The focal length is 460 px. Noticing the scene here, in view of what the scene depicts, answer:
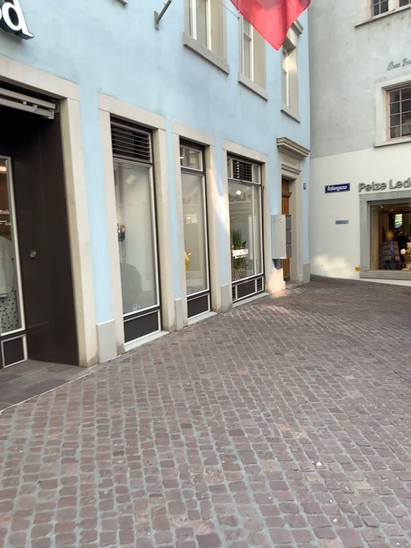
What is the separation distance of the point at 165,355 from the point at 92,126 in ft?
8.26

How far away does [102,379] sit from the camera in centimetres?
418

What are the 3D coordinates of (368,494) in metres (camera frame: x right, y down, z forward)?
(0.88, 1.21, 2.48)

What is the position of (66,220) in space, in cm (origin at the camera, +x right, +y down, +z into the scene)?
(-137, -51, 447)

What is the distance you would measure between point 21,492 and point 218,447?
117cm

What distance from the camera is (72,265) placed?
176 inches

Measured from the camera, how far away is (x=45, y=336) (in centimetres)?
473

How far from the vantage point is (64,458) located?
272 cm

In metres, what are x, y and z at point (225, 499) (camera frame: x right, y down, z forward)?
(0.10, 1.18, 2.38)

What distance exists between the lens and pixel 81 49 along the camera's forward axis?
446 centimetres

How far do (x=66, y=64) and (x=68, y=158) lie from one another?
2.85 ft

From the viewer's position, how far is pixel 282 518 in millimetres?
2240

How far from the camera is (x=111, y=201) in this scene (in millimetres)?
4910

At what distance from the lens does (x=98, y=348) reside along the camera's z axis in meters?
4.73

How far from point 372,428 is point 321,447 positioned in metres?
0.57

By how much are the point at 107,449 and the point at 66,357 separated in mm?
1969

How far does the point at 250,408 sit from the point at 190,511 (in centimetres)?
136

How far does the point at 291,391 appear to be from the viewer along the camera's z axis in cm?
395

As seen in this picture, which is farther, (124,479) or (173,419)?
(173,419)
